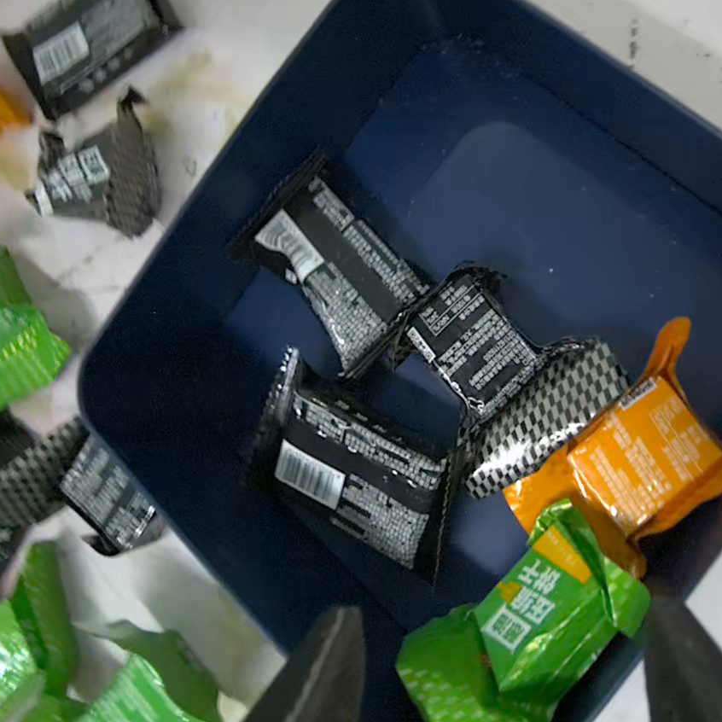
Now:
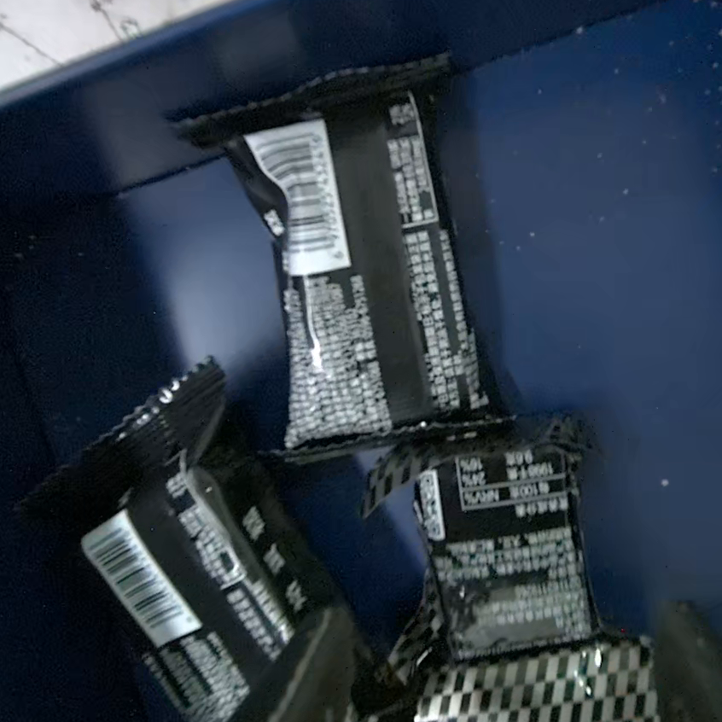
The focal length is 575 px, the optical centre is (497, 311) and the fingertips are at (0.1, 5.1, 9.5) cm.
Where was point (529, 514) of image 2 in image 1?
[467, 315]
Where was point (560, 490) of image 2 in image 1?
[475, 294]
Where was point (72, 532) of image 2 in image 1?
[270, 479]
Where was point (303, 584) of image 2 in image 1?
[385, 425]
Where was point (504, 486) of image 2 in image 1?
[448, 310]
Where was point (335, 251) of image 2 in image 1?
[314, 258]
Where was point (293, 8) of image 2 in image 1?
[242, 168]
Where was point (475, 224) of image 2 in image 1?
[381, 216]
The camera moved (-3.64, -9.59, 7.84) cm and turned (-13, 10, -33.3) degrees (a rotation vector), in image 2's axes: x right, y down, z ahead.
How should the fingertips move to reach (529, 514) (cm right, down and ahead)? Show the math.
Match in image 1: (467, 315)
Lens distortion: small
Without the rotation = (467, 315) rotated by (13, -10, 33.3) degrees = (409, 140)
Parallax in y = 140 - 514 = -374 px
Pixels from centre = 140 - 311 = -171 px
Depth = (focal length * move down - pixels from centre * move ahead) / parallax = (575 * (-9.59) - (-171) * 7.84) / (-374) = (-5514.25 - (-1340.64)) / (-374) = -4173.61 / (-374) = 11.2 cm
Right of the camera: about 0.6 cm
Down from the camera: about 3.7 cm
From the fingertips = (right, down, depth) - fingertips = (0.6, 3.7, 11.2) - (0.1, 5.1, 9.5) = (0.5, -1.4, 1.7) cm
Between the fingers? no
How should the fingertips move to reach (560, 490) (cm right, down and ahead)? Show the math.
Match in image 1: (475, 294)
Lens distortion: small
Without the rotation = (475, 294) rotated by (13, -10, 33.3) degrees = (428, 126)
Parallax in y = 126 - 490 = -364 px
Pixels from centre = 126 - 311 = -185 px
Depth = (focal length * move down - pixels from centre * move ahead) / parallax = (575 * (-9.59) - (-185) * 7.84) / (-364) = (-5514.25 - (-1450.4)) / (-364) = -4063.85 / (-364) = 11.2 cm
Right of the camera: about 1.2 cm
Down from the camera: about 3.3 cm
From the fingertips = (right, down, depth) - fingertips = (1.2, 3.3, 11.2) - (0.1, 5.1, 9.5) = (1.1, -1.8, 1.7) cm
Between the fingers? no
